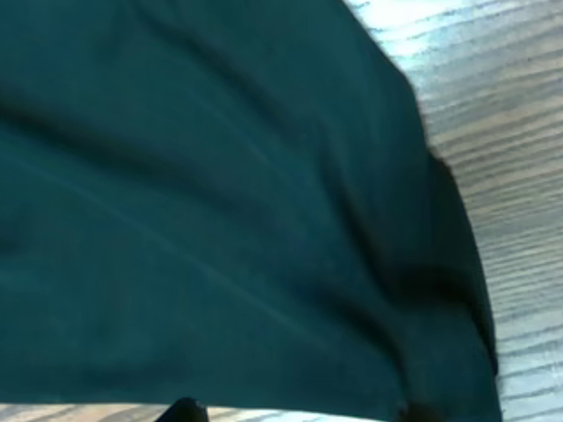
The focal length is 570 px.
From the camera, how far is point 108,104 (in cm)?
24.3

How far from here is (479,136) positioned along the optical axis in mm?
218

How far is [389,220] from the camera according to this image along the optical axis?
234 millimetres

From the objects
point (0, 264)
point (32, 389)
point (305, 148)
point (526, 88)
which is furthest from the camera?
point (32, 389)

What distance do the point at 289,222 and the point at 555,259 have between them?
10.9 centimetres

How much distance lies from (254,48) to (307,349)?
0.434ft

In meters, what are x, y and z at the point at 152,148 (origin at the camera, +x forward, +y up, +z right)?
(0.244, 0.026, -0.055)

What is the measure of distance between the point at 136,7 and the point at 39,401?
207mm

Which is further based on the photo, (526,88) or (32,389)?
(32,389)

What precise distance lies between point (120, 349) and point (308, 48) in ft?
0.56

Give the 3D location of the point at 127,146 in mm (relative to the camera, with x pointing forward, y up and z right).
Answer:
(246, 27, -65)

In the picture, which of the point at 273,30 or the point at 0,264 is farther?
the point at 0,264

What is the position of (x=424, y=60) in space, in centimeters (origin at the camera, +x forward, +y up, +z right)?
(21.5, 5.7, 5.4)

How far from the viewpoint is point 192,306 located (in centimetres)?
26.5

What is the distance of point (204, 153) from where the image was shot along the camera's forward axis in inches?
9.48

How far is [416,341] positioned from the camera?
0.800ft

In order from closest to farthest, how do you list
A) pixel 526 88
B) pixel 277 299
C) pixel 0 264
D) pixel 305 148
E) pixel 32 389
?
pixel 526 88 < pixel 305 148 < pixel 277 299 < pixel 0 264 < pixel 32 389

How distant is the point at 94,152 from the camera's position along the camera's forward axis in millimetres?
249

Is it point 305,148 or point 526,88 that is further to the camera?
point 305,148

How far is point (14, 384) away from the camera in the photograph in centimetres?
30.2

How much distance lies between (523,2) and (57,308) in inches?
9.62

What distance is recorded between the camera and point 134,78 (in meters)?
0.24

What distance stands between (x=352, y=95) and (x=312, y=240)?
0.06 metres
